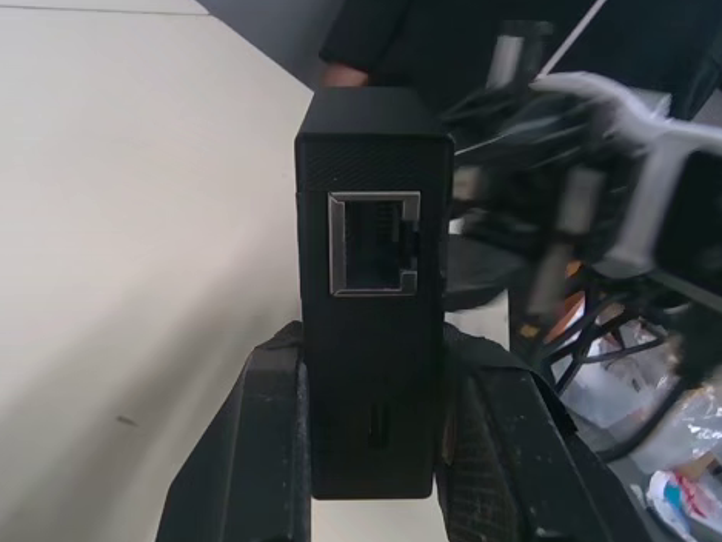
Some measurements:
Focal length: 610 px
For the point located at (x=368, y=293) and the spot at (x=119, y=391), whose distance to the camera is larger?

the spot at (x=119, y=391)

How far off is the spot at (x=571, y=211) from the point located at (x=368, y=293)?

121 millimetres

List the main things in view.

Black block-shaped device with a metal-rimmed port, gripper fingers, pale tabletop, blurry robotic arm, clear plastic bags

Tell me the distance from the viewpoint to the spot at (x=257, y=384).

78 millimetres

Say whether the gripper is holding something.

Yes, the gripper is holding a black block-shaped object.

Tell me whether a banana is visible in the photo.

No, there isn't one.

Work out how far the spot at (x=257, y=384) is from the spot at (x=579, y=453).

39 millimetres

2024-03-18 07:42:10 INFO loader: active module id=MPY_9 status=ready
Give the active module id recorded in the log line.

MPY_9

